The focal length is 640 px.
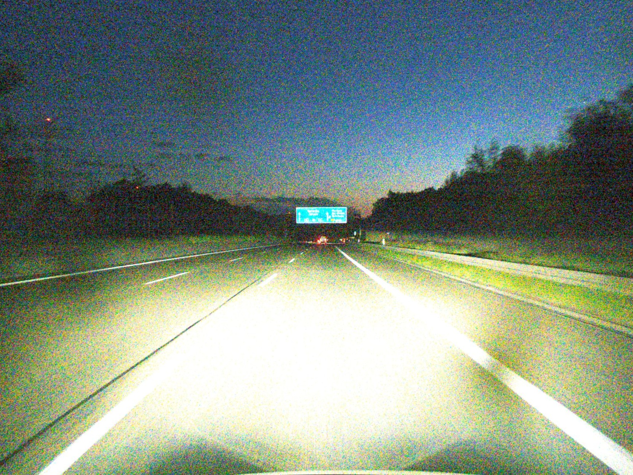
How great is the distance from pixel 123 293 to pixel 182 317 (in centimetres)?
488

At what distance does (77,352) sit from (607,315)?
931 cm

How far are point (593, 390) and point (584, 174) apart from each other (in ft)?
50.2

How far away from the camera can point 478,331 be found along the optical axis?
34.6 feet

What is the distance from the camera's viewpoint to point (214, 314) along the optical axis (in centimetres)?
1229

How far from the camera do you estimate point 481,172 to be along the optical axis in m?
37.9

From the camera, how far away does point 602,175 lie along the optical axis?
744 inches

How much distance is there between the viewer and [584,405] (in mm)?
5998

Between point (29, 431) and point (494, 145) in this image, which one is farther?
point (494, 145)

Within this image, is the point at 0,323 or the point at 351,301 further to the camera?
the point at 351,301

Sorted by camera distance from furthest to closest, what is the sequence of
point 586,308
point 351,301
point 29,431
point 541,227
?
point 541,227 > point 351,301 > point 586,308 > point 29,431

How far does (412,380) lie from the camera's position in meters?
6.84

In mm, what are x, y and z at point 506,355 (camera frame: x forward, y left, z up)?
(8414, -2512, -1484)

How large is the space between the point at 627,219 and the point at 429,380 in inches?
511

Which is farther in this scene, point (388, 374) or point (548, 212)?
point (548, 212)

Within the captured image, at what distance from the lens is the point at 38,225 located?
24.9 meters

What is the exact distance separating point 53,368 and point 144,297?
26.5 feet

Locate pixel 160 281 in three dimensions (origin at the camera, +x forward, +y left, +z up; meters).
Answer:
(20.60, 5.00, -1.34)

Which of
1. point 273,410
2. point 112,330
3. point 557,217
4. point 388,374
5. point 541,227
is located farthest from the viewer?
point 541,227

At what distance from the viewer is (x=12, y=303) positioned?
1367 cm

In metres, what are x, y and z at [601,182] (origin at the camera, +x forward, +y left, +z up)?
(19.11, -8.62, 1.59)

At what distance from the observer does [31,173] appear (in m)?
24.4

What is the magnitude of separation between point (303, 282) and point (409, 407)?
15.6 m
